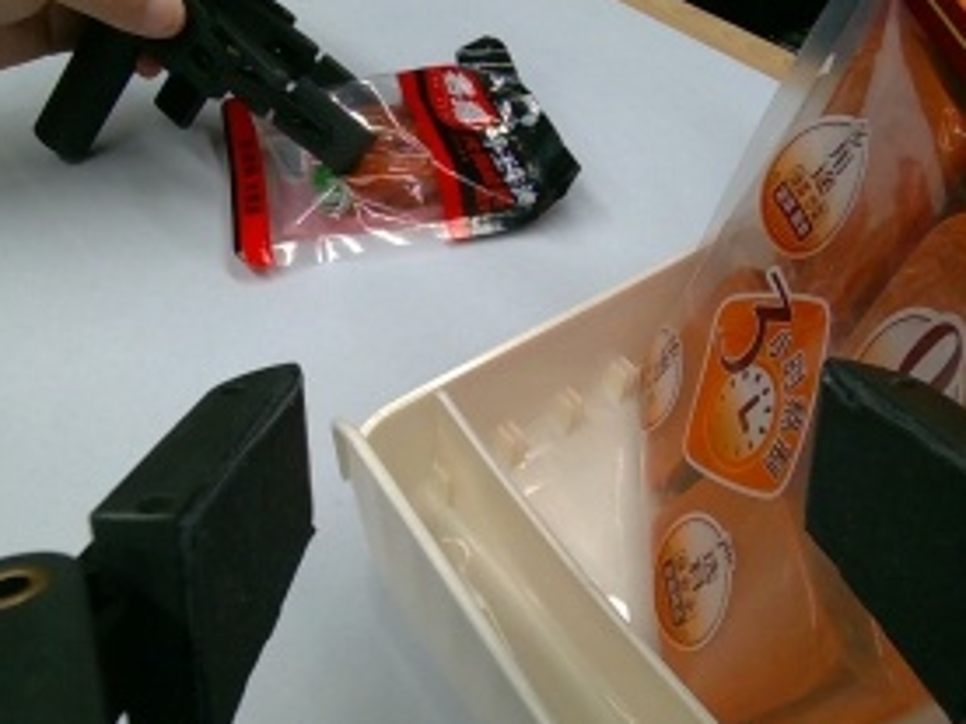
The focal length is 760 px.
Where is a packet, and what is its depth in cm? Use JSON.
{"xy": [467, 166], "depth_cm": 35.0}
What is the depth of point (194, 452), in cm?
7.6
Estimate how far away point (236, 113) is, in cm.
36.0
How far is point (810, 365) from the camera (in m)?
0.172
